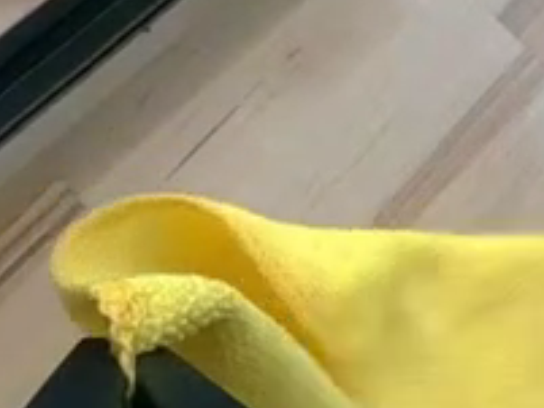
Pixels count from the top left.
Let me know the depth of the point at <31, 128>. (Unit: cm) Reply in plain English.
The point at <31, 128> is at a depth of 23.8 cm.
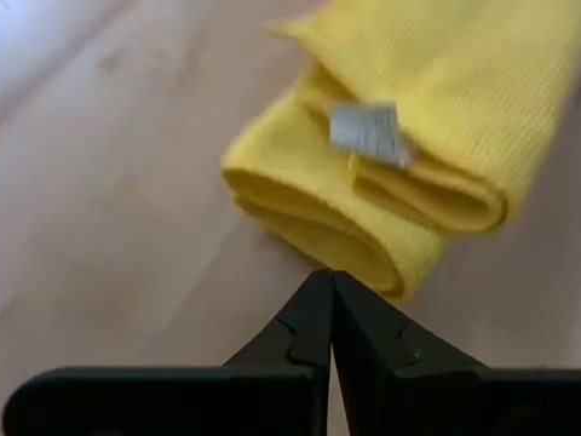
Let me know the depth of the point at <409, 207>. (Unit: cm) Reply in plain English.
The point at <409, 207> is at a depth of 11.2 cm.
